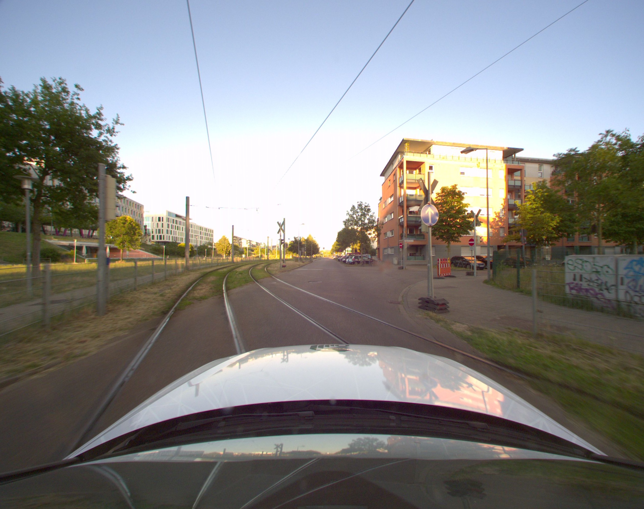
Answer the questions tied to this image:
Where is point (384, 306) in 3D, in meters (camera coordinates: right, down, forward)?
(1.74, 1.58, 7.19)

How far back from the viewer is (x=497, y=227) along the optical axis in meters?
34.8

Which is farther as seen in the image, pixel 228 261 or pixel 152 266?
pixel 228 261

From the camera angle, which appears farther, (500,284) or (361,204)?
(361,204)

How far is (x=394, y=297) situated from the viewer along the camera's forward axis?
348 inches

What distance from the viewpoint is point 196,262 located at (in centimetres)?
2274

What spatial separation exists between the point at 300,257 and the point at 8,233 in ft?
190

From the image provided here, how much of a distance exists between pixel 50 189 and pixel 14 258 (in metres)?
47.5

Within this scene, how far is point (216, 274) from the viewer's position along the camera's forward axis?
1781cm

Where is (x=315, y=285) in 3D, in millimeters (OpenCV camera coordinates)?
(-573, 1605, 12133)

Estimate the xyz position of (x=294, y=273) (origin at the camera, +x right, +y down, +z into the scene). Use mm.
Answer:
(-2609, 1589, 19445)

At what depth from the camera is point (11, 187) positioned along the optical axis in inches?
427

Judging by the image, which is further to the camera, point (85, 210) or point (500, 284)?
point (85, 210)

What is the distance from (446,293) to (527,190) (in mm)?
30962

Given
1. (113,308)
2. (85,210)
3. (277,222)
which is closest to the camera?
(113,308)

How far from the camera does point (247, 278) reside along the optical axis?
534 inches

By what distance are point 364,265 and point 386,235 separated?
10.0m

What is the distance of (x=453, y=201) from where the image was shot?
27547 mm

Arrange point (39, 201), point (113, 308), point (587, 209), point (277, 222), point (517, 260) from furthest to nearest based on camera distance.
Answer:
point (277, 222) > point (39, 201) > point (517, 260) > point (587, 209) > point (113, 308)

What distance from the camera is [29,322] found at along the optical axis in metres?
4.23

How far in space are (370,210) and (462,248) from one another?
1390 centimetres

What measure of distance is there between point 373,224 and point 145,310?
28777mm

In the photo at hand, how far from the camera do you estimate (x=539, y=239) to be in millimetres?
29583
